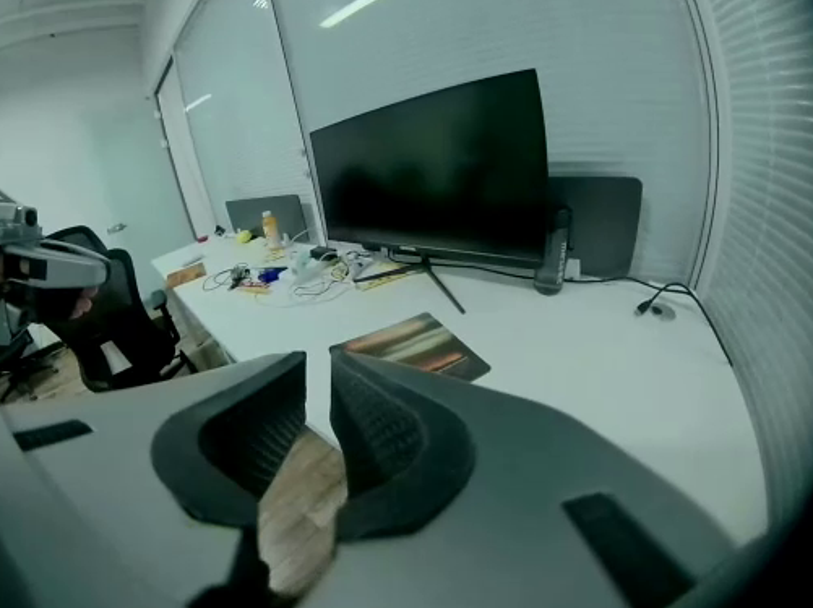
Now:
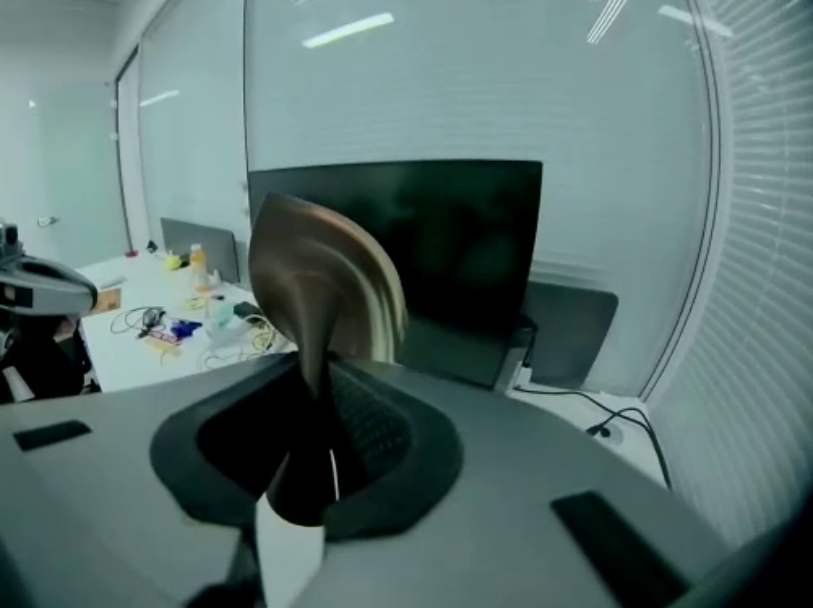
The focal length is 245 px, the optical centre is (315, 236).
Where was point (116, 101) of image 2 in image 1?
[159, 111]
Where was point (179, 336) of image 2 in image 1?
[266, 281]
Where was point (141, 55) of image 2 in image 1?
[177, 65]
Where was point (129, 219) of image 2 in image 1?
[190, 214]
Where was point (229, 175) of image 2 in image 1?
[285, 146]
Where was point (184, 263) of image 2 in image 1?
[254, 235]
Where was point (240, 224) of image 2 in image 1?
[304, 186]
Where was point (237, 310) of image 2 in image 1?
[313, 253]
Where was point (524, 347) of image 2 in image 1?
[565, 228]
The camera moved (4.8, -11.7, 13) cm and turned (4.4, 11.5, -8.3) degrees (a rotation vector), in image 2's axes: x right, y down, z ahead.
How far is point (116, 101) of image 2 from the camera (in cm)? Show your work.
Match in image 1: (159, 111)
Lens distortion: too large to triangulate
Depth ≈ 196.6 cm
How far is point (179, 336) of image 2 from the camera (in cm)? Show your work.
Match in image 1: (266, 281)
Lens distortion: too large to triangulate
Depth ≈ 66.1 cm
